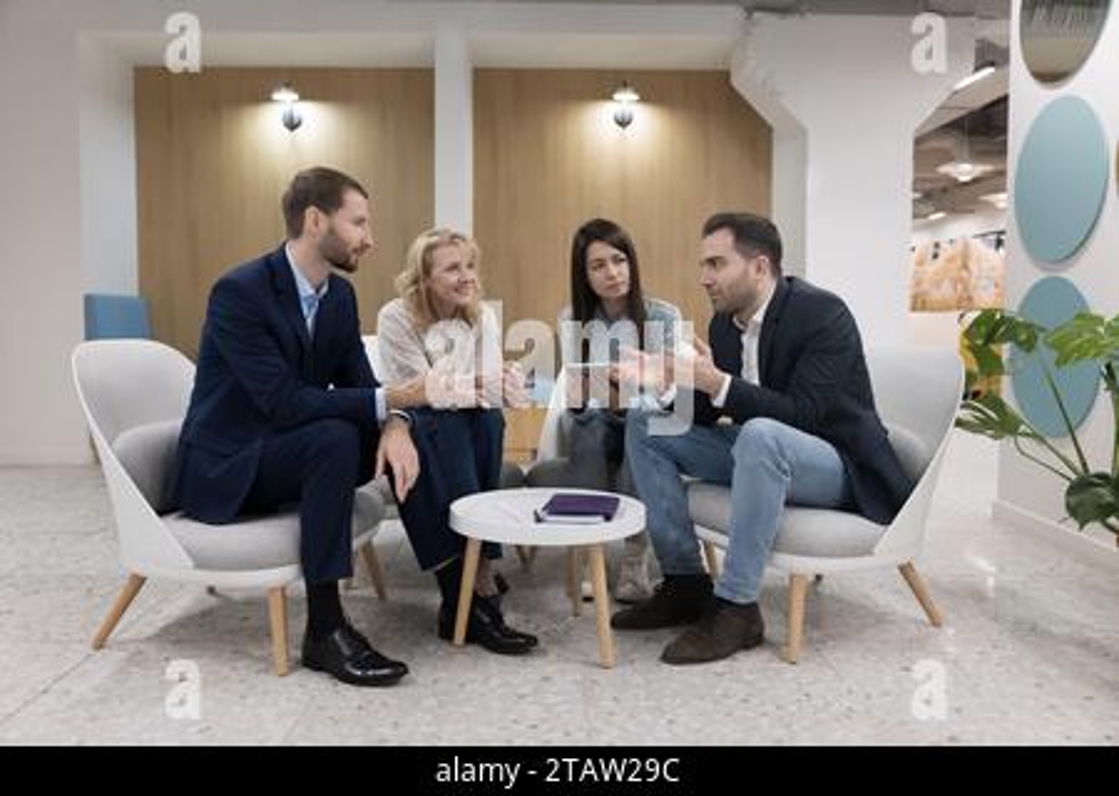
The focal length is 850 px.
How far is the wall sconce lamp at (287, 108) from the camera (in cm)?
619.1
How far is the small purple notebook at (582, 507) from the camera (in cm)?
229.1
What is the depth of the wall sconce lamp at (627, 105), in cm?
628.1
